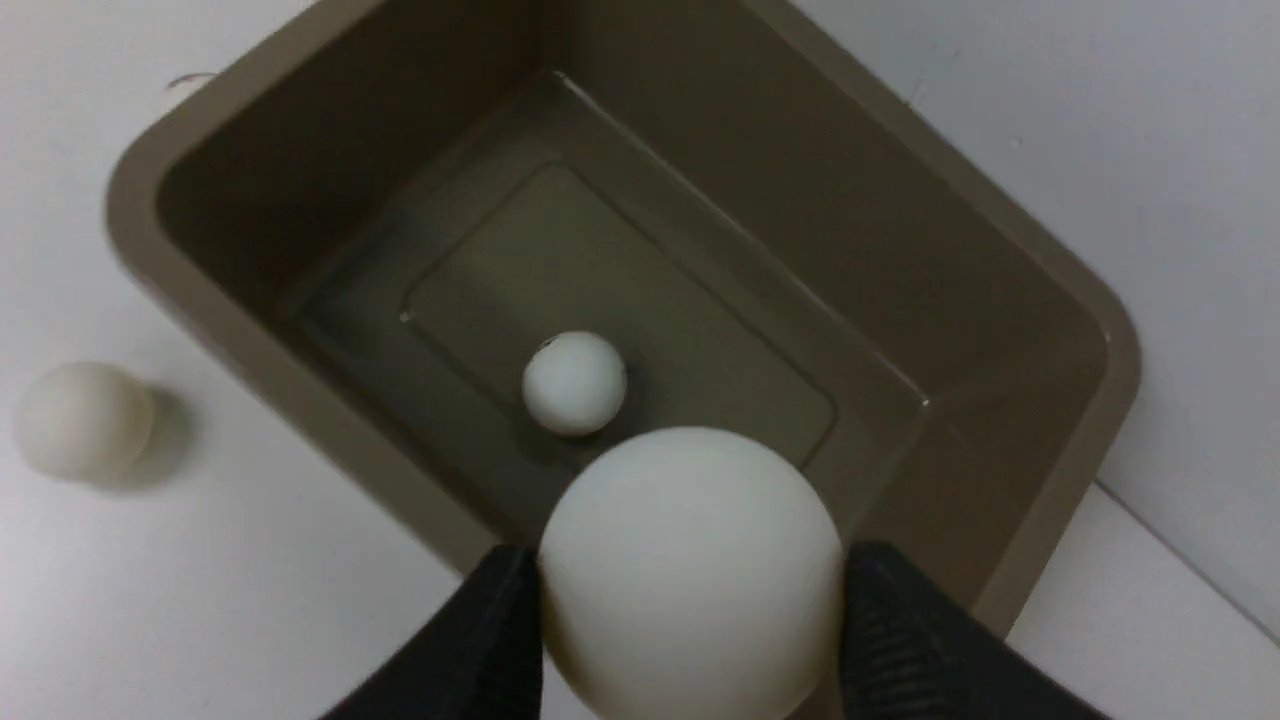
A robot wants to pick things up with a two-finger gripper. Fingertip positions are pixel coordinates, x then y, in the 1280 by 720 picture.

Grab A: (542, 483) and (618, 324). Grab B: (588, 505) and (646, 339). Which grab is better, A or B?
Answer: A

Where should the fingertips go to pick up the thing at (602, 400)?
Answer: [[505, 353], [631, 436]]

